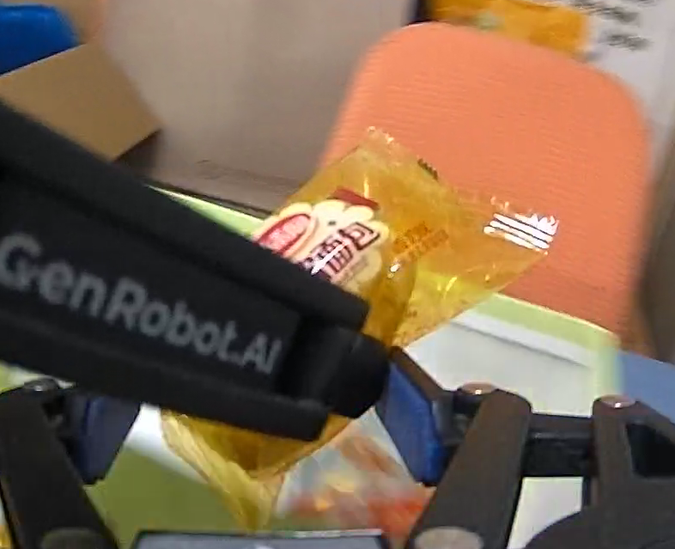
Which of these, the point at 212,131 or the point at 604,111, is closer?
the point at 604,111

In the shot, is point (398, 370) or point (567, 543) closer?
point (567, 543)

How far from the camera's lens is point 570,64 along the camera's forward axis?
0.643 metres

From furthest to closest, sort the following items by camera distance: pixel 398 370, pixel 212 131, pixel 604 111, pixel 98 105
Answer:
pixel 212 131, pixel 98 105, pixel 604 111, pixel 398 370

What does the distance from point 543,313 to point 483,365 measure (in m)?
0.040

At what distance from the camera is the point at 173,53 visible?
0.809m

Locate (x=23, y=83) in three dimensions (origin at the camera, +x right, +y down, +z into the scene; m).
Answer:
(-0.362, -0.217, 0.654)

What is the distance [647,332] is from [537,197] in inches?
22.29

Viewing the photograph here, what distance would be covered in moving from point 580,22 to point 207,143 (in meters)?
0.590

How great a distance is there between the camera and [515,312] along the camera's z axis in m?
0.295

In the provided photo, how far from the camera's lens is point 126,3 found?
79.0 cm

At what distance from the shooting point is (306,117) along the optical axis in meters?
0.819

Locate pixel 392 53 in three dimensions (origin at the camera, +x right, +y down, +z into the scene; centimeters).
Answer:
(6.4, -23.8, 66.8)

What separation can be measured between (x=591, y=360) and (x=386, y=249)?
179 mm

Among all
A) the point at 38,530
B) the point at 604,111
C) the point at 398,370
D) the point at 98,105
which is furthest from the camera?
the point at 98,105

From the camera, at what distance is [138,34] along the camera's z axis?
805mm

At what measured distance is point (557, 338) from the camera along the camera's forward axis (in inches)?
11.50

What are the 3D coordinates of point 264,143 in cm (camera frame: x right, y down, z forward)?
(-9.8, -17.5, 84.3)

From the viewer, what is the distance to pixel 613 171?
0.639m

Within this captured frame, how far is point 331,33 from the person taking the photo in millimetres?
769

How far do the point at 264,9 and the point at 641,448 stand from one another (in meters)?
0.784

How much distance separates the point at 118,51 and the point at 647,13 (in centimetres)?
79.0
